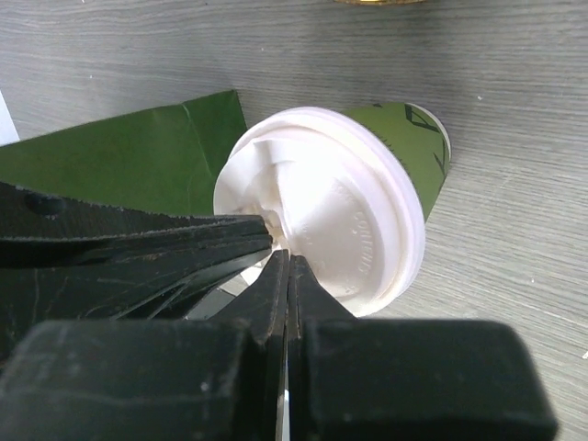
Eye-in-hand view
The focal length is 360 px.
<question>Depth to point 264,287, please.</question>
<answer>10.3 centimetres, roughly.</answer>
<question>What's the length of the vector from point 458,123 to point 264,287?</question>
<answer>About 15.6 centimetres apart.</answer>
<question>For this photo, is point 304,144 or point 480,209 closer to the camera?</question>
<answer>Point 304,144 is closest.</answer>
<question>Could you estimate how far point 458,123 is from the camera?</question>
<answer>I'd say 19.9 centimetres.</answer>
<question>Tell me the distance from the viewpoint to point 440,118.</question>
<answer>Maybe 20.3 centimetres.</answer>
